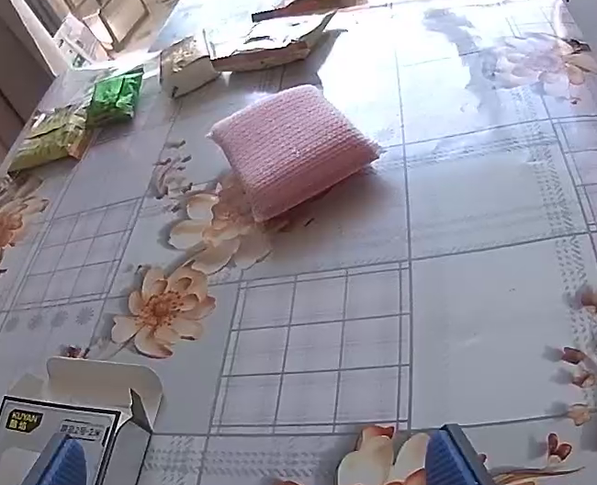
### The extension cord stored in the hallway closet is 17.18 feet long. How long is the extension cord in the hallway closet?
17.18 feet

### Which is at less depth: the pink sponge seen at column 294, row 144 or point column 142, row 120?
The pink sponge seen at column 294, row 144

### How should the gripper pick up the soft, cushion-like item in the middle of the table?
Close the fingers around two opposite sides and squeeze gently, since it looks soft and should give a little.

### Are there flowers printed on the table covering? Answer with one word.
Yes

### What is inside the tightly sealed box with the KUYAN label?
The box with the KUYAN label isn't sealed, as its flap is standing open.

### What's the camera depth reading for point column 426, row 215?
32.5cm

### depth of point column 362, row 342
28.3cm

